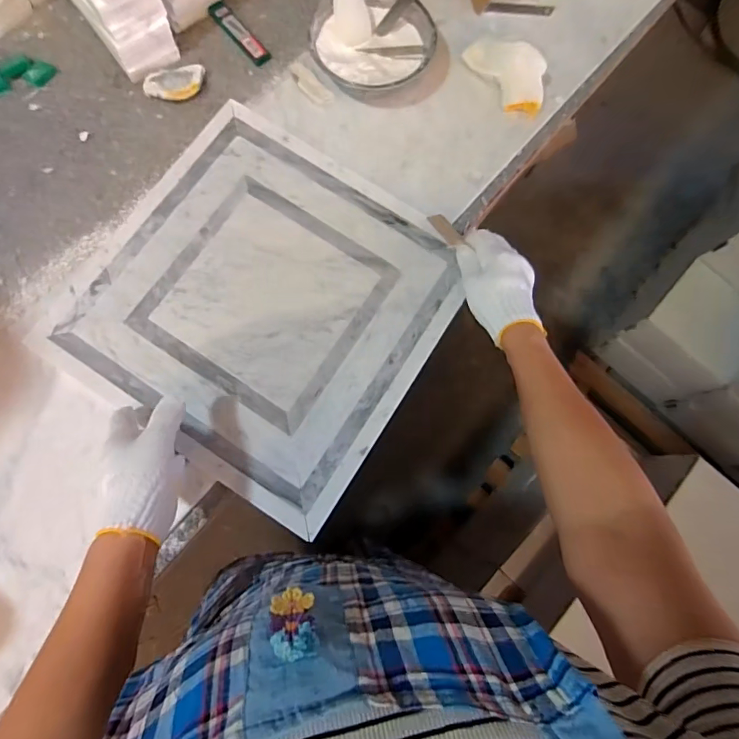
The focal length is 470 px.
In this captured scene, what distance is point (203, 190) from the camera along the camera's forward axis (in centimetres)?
58.0

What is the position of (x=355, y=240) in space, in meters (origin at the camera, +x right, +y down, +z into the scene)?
(-0.018, -0.162, 0.582)

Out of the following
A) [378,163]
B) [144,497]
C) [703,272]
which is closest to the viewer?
[144,497]

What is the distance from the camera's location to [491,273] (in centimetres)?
51.4

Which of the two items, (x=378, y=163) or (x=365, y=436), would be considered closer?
(x=365, y=436)

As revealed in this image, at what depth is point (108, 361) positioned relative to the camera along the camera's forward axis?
20.72 inches

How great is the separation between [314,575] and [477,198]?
1.636 ft

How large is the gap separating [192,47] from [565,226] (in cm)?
129.3

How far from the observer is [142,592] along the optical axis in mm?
373

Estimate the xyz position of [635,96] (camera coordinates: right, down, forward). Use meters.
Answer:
(0.945, -0.973, 1.669)

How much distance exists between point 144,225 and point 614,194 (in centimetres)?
160.1

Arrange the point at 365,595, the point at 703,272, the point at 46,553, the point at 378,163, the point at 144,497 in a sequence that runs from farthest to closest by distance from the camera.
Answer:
the point at 703,272
the point at 378,163
the point at 46,553
the point at 144,497
the point at 365,595

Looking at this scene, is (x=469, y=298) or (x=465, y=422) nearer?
(x=469, y=298)

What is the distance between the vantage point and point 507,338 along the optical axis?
0.486 meters

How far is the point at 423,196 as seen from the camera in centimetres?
60.5

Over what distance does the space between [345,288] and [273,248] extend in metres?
0.100

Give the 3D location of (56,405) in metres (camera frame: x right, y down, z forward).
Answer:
(-0.353, 0.040, 0.520)

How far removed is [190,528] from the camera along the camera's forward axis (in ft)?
1.707

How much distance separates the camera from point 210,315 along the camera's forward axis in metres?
0.546

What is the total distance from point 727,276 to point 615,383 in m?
0.382

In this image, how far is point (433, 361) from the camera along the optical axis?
134.1 cm

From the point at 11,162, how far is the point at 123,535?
21.24 inches
